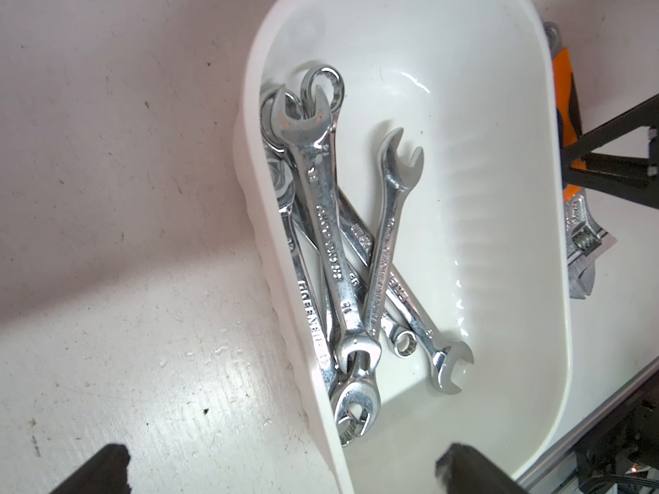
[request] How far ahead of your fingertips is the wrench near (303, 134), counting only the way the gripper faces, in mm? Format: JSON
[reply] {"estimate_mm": 121}
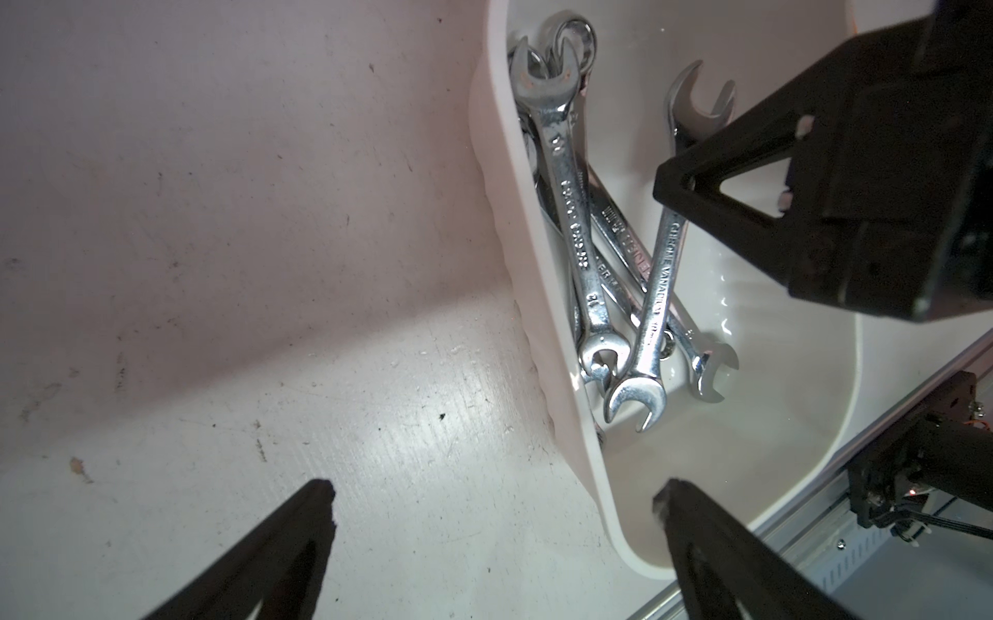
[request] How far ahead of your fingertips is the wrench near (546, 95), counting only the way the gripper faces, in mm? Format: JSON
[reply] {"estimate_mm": 115}
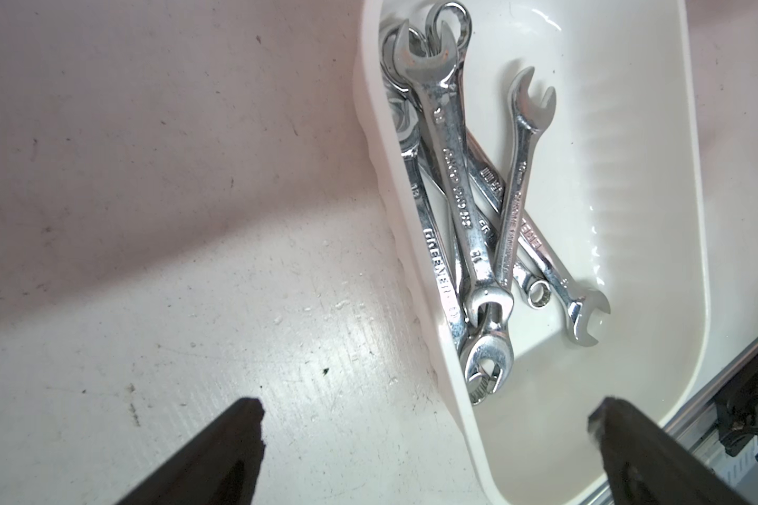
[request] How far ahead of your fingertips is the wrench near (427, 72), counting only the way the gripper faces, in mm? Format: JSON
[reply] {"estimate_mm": 120}
